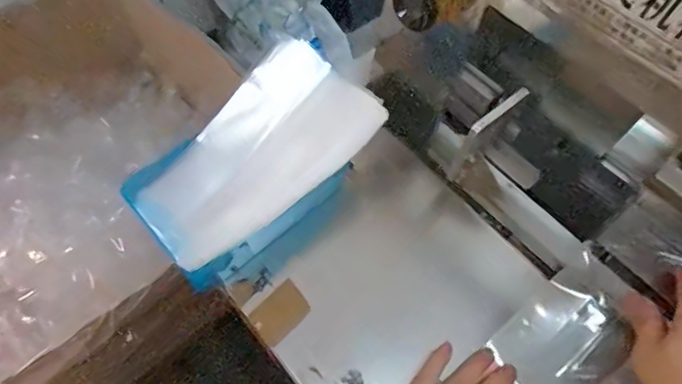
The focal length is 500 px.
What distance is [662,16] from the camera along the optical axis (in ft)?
1.081

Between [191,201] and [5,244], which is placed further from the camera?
[5,244]

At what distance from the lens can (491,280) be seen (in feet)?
1.996

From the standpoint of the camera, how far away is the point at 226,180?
1.515ft

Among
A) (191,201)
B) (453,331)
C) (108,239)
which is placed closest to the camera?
(191,201)

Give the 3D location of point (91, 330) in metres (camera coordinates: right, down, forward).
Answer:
(-0.264, 0.146, 0.508)

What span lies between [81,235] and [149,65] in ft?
1.117

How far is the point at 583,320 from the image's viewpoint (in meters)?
0.480

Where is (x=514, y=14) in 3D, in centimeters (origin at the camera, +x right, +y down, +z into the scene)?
(17.9, -18.6, 53.4)

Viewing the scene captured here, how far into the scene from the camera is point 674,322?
1.344 ft

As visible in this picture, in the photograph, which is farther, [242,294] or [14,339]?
[14,339]

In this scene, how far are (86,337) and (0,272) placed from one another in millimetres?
255

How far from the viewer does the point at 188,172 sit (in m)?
0.456

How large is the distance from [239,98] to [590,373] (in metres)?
0.402

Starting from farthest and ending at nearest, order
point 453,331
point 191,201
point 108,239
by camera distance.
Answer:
point 108,239, point 453,331, point 191,201

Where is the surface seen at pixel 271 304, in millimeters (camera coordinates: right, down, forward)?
(-68, 107, 477)

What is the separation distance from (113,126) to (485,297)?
2.081ft

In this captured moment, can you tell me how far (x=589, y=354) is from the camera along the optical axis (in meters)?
0.471

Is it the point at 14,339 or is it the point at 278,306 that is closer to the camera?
the point at 278,306

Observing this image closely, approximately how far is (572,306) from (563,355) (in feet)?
0.146

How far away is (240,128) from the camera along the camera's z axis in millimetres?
467

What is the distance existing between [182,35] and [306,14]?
53.1 centimetres

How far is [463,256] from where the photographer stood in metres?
0.619
